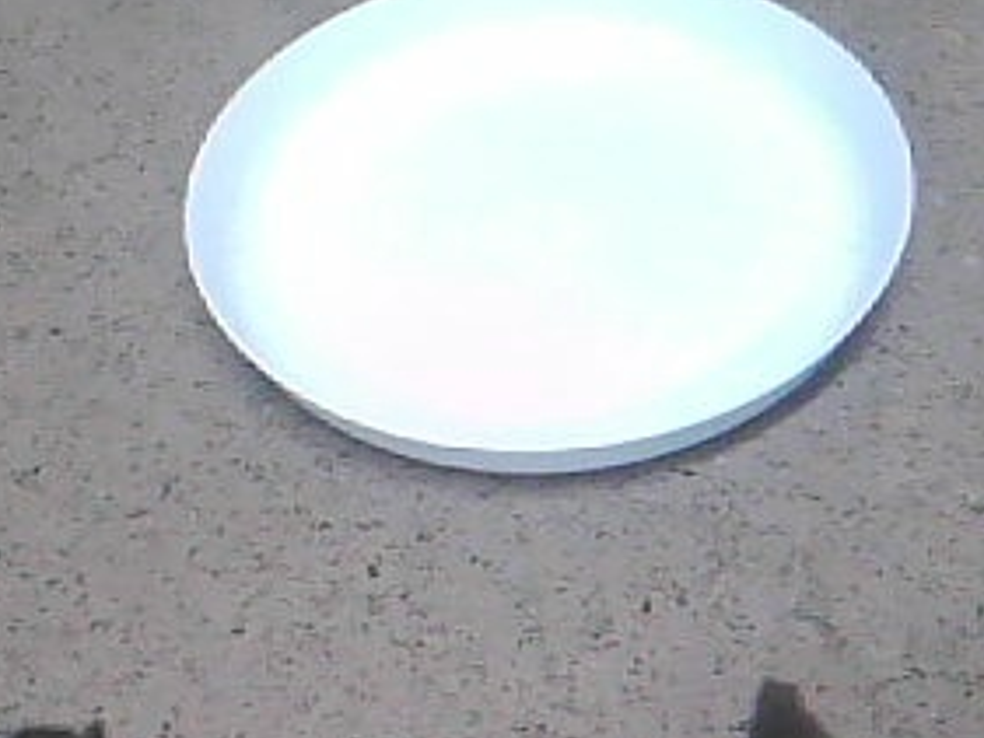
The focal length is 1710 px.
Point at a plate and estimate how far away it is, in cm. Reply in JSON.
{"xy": [534, 215], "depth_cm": 45.1}
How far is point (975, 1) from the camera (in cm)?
49.8
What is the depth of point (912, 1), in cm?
50.0
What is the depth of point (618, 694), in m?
0.361
